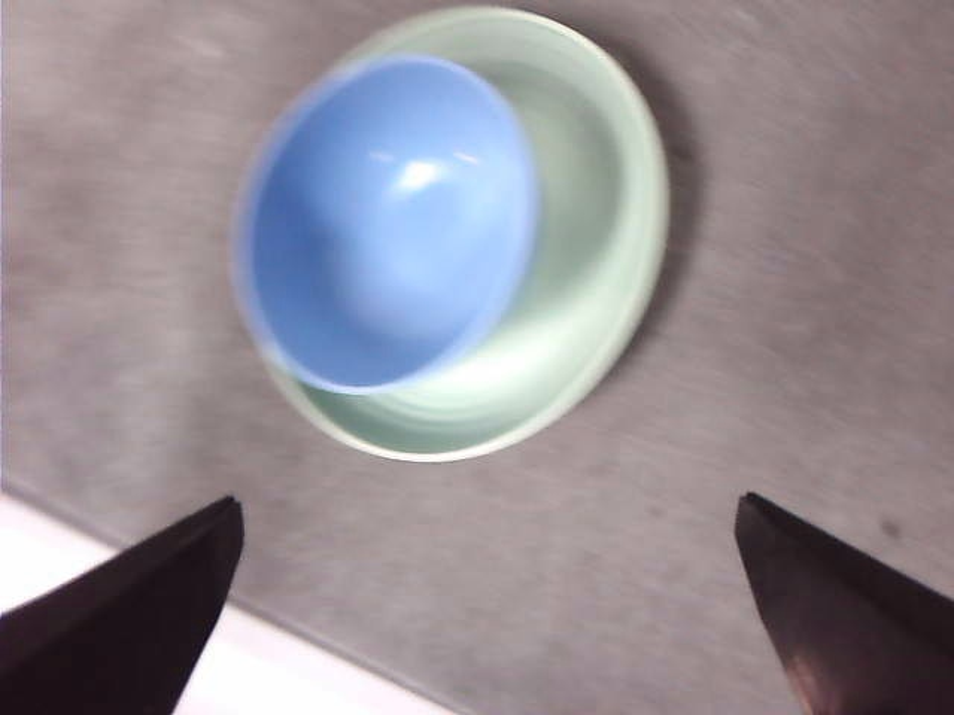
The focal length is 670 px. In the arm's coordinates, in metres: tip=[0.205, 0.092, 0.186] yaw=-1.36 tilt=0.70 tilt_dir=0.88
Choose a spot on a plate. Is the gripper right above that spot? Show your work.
Plate: pixel (598, 225)
Going straight down, the gripper lands at: (677, 492)
Gap right in the picture ≈ -0.029 m
Gap up in the picture ≈ 0.113 m
Picture right, in the arm's axes = (cos(yaw), sin(yaw)) = (cos(-1.36), sin(-1.36)) = (0.209, -0.978)
Picture up, in the arm's axes = (-sin(yaw), cos(yaw)) = (0.978, 0.209)
Move = gap right × picture right + gap up × picture up = -0.029 × (0.209, -0.978) + 0.113 × (0.978, 0.209) = (0.104, 0.052) m
Target = tip + move = (0.205, 0.092) + (0.104, 0.052) = (0.309, 0.144) m
Length of the move = √(0.104² + 0.052²) = 0.116 m
Lined up (within 0.02 m)? 0.116 ≥ 0.02, so no
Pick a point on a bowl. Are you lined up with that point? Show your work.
Bowl: pixel (386, 225)
Going straight down, the gripper lands at: (677, 492)
Gap right in the picture ≈ -0.131 m
Gap up in the picture ≈ 0.123 m
Picture right, in the arm's axes = (cos(yaw), sin(yaw)) = (cos(-1.36), sin(-1.36)) = (0.209, -0.978)
Picture up, in the arm's axes = (-sin(yaw), cos(yaw)) = (0.978, 0.209)
Move = gap right × picture right + gap up × picture up = -0.131 × (0.209, -0.978) + 0.123 × (0.978, 0.209) = (0.093, 0.154) m
Target = tip + move = (0.205, 0.092) + (0.093, 0.154) = (0.298, 0.246) m
Length of the move = √(0.093² + 0.154²) = 0.180 m
Lined up (within 0.02 m)? 0.180 ≥ 0.02, so no
